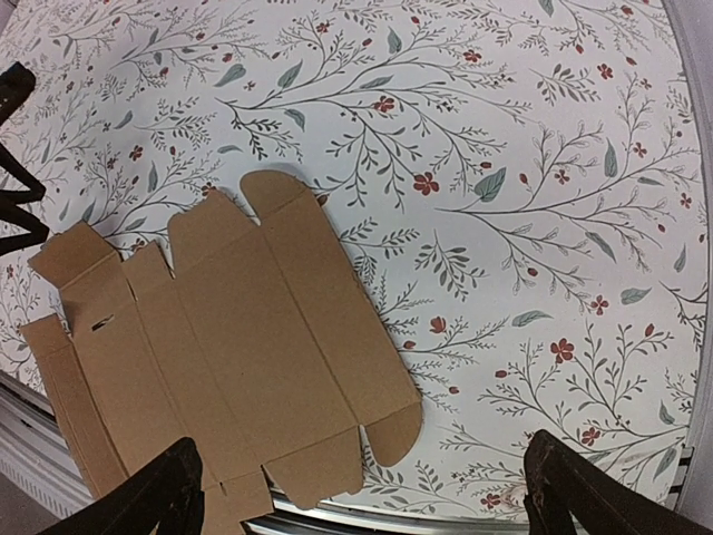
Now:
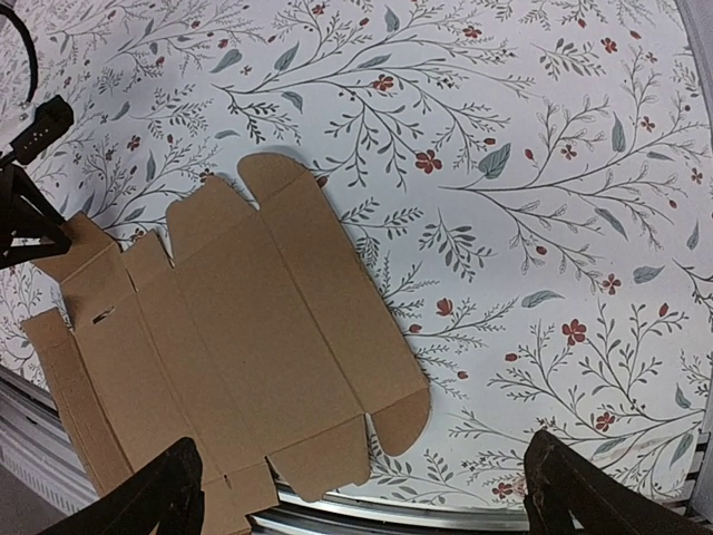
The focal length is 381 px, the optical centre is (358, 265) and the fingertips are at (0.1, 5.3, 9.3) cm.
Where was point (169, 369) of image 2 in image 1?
[167, 377]
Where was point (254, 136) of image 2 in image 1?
[256, 152]
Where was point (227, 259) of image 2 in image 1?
[228, 272]
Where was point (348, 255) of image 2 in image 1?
[346, 273]
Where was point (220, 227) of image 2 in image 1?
[222, 241]
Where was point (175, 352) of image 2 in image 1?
[173, 361]
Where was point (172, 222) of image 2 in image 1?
[173, 234]
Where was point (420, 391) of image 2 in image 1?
[413, 405]
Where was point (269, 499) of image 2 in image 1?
[264, 507]
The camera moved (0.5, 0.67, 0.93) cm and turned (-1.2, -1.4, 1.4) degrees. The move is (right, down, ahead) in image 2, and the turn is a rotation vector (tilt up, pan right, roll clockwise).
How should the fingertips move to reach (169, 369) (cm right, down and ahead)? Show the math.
Same point in image 1: (167, 377)
Lens distortion: too large to triangulate
Estimated depth: about 28.7 cm
Right of the camera: about -15.9 cm
Down from the camera: about 8.8 cm
Offset = (right, down, depth) - fingertips = (-15.9, 8.8, 28.7) - (0.1, 5.3, 9.3) = (-16.0, 3.5, 19.4) cm
If I closed now, would that point be between the fingertips? no
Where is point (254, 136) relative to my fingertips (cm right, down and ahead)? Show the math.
Same point in image 1: (256, 152)
Lens distortion: too large to triangulate
Estimated depth: about 29.1 cm
Right of the camera: about -8.5 cm
Down from the camera: about -10.5 cm
Offset = (right, down, depth) - fingertips = (-8.5, -10.5, 29.1) - (0.1, 5.3, 9.3) = (-8.6, -15.8, 19.8) cm
If I closed now, would that point be between the fingertips? no
